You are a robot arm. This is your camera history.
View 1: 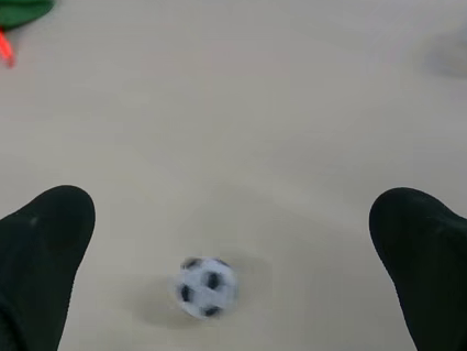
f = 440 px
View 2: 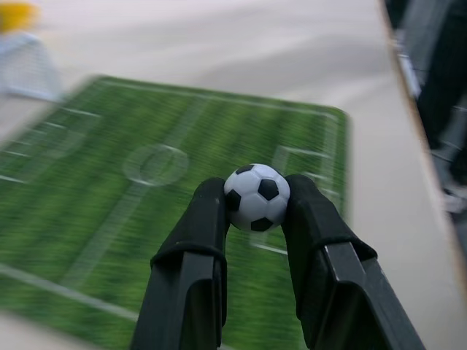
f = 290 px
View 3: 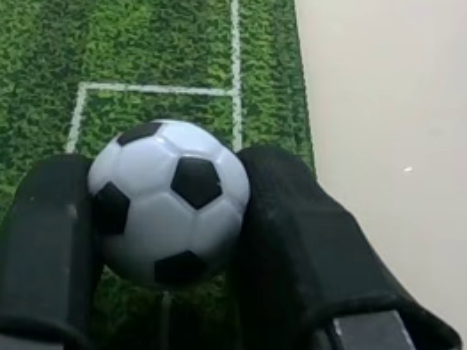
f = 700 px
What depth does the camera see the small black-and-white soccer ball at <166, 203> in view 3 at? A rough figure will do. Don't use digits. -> Eighty-two millimetres.
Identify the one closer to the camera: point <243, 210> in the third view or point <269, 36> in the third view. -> Point <243, 210> in the third view.
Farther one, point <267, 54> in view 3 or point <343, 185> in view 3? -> Point <267, 54> in view 3.
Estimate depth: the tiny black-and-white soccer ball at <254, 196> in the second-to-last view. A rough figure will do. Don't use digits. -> Eighty-four millimetres.
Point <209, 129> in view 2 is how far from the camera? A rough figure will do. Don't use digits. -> Two hundred thirteen millimetres.
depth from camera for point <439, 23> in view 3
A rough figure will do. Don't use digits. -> One hundred fifty-four millimetres.
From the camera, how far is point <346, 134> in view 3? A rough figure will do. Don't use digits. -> One hundred twenty-nine millimetres.
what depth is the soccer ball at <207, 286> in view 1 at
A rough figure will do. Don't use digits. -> One hundred fifty-three millimetres.
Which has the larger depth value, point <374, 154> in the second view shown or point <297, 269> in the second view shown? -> Point <374, 154> in the second view shown.
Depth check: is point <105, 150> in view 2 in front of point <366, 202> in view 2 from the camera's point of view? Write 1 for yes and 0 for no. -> 0
